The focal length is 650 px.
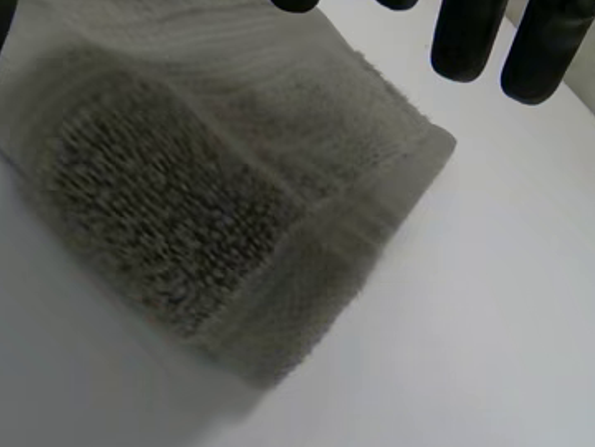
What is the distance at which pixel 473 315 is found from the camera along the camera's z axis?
0.354m

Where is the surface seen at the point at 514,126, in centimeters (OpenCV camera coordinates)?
(15.3, -6.8, 46.7)

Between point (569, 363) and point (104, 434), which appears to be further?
point (569, 363)

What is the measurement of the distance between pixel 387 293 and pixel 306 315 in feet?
0.178

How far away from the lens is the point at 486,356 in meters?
0.346

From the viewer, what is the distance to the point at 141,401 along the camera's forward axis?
0.773 feet

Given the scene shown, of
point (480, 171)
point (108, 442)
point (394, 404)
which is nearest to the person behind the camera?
point (108, 442)

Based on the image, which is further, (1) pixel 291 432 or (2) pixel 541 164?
(2) pixel 541 164

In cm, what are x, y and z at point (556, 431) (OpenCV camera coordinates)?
(13.7, 11.0, 34.9)

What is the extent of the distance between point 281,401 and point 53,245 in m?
0.111

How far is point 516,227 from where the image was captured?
407 mm

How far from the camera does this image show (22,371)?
0.217 metres

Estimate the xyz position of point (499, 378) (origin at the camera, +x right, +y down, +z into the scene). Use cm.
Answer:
(10.6, 8.1, 34.4)

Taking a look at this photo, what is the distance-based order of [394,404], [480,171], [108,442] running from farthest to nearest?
[480,171] → [394,404] → [108,442]

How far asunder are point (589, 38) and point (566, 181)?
0.181m

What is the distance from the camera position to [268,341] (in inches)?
10.78

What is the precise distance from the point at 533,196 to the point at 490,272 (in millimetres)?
85

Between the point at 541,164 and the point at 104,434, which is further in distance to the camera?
the point at 541,164

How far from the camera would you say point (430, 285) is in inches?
13.58

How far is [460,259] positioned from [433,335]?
55mm

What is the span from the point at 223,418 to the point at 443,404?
11.9cm

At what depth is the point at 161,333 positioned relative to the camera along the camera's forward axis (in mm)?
251

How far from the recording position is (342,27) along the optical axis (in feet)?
1.342
